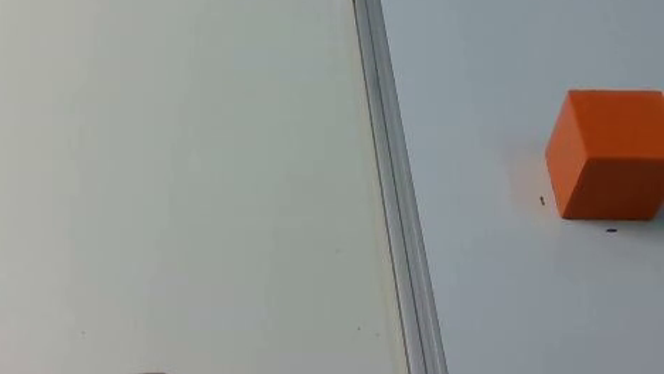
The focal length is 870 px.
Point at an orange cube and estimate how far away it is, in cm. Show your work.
Pixel: (608, 155)
Endpoints: (604, 89), (604, 220)
Size in the image = 220 - 89 = 131 px
True size ~ 7.0 cm
Distance from the camera = focal length * true size / size in the image = 870 * 7.0 / 131 = 46.5 cm
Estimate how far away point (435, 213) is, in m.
0.486
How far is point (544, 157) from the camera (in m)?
0.510
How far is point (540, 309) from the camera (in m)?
0.444
